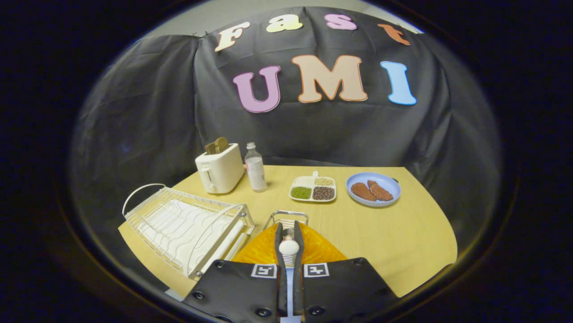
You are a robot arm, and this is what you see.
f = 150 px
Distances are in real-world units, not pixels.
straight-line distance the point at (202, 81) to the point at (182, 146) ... 57.0 centimeters
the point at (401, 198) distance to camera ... 37.8 centimeters
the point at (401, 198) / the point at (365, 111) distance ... 49.2 centimeters
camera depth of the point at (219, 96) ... 78.9 centimeters
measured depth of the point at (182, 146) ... 81.8 centimeters
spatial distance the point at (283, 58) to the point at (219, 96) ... 49.6 centimeters
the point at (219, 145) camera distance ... 54.0 centimeters
